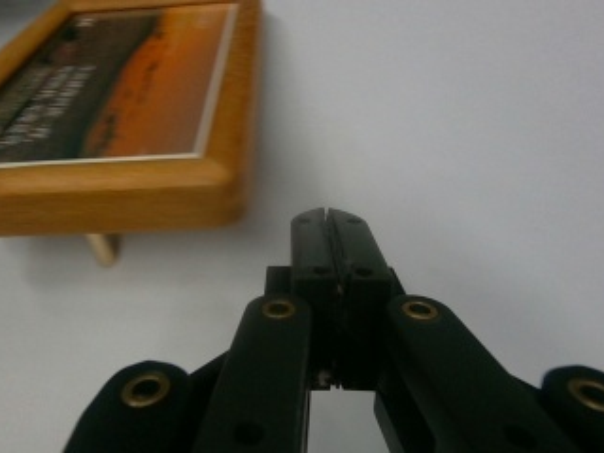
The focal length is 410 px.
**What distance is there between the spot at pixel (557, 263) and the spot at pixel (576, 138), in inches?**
2.8 in

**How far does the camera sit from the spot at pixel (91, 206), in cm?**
12.2 cm

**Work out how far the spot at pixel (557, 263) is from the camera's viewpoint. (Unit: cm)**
16.6 cm

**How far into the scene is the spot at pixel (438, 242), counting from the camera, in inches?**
6.8 in

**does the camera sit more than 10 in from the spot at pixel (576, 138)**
no

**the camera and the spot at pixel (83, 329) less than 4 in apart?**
no

